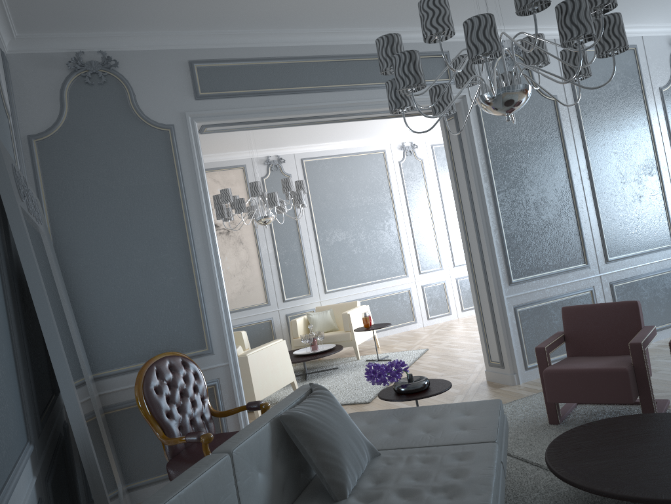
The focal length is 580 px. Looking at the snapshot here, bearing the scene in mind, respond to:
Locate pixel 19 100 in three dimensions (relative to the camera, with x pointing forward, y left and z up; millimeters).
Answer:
(3313, 1799, 803)

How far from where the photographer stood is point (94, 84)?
347 cm

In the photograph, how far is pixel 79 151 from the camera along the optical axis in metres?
3.41

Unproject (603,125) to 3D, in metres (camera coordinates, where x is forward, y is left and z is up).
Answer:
(4.97, -2.29, 0.99)

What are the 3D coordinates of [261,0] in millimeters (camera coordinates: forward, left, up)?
(3407, 436, 1410)

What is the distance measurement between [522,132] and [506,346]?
1695 millimetres

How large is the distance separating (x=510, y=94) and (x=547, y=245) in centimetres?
253

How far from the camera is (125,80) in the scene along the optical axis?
3528mm

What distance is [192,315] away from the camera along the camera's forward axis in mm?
3558

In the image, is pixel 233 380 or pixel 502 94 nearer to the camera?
pixel 502 94

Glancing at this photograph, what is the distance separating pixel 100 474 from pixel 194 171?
207 centimetres

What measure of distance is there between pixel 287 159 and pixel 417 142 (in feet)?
6.62

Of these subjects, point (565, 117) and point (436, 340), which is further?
point (436, 340)

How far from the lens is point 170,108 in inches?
143

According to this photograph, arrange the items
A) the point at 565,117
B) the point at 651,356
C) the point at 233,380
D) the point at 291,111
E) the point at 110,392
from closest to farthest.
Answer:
the point at 110,392 → the point at 233,380 → the point at 291,111 → the point at 651,356 → the point at 565,117

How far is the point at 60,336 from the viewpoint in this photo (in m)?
2.26

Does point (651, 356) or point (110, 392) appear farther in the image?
point (651, 356)

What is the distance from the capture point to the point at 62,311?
275 cm

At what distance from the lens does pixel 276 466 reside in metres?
1.99

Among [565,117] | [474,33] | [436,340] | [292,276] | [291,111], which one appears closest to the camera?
[474,33]

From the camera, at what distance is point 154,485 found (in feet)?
11.1

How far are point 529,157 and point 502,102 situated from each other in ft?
7.88

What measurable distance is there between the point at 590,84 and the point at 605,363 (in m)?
2.78
